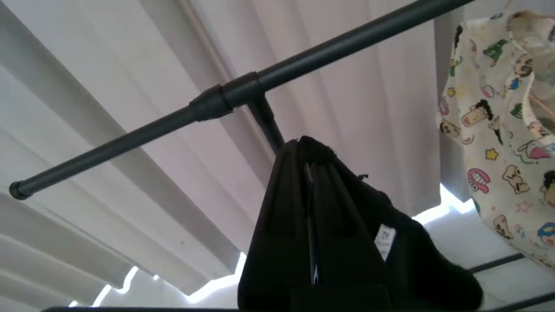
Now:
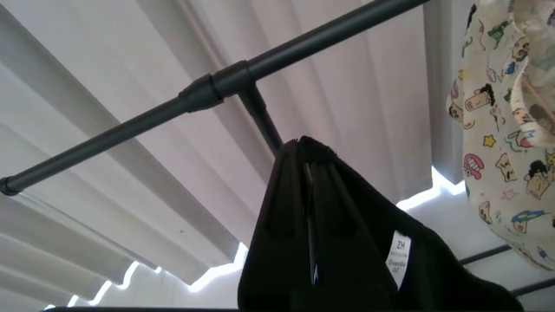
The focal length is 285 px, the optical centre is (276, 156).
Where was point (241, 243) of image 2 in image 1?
[242, 253]
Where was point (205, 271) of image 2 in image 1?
[205, 284]
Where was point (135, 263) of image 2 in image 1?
[135, 268]
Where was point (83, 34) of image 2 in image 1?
[93, 42]
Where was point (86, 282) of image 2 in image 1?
[85, 287]
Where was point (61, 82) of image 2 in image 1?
[69, 89]
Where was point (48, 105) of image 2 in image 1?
[56, 110]
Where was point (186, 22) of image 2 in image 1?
[194, 32]
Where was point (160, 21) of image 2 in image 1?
[169, 31]
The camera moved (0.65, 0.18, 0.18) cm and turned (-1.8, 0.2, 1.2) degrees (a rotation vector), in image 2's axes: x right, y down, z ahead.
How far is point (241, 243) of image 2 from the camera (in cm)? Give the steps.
Match in image 1: (242, 253)
Lens distortion: small
With the camera's turn undone = (242, 253) rotated by (1.8, -0.2, -1.2) degrees = (243, 244)
Disparity in x = 243 - 241 = 2 px, too small to triangulate
Depth ≈ 147.4 cm
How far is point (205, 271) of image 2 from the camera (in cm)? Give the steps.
Match in image 1: (205, 284)
Lens distortion: small
With the camera's turn undone = (205, 284) rotated by (1.8, -0.2, -1.2) degrees = (207, 275)
Disparity in y = 275 - 271 = 4 px, too small to triangulate
Depth ≈ 145.6 cm
